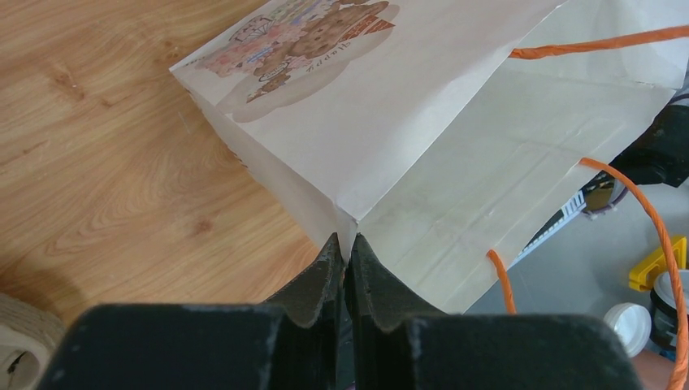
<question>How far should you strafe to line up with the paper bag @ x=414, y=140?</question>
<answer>2.2 centimetres right</answer>
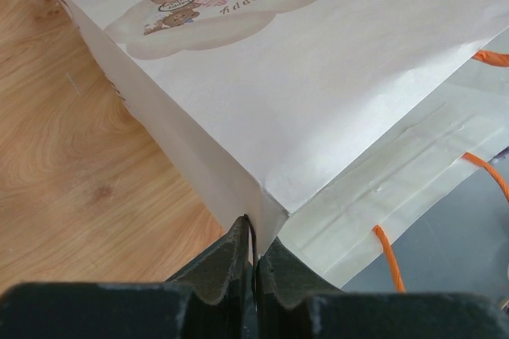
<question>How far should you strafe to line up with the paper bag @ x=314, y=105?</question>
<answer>2.0 centimetres right</answer>
